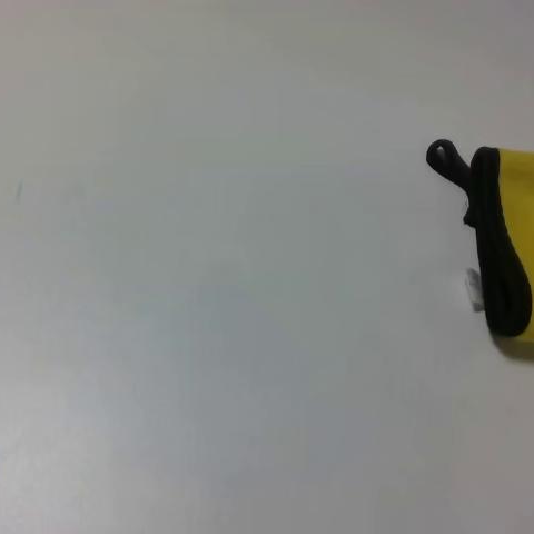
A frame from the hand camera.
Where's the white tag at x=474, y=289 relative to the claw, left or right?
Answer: right
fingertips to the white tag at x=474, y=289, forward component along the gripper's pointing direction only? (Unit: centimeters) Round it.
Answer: 25
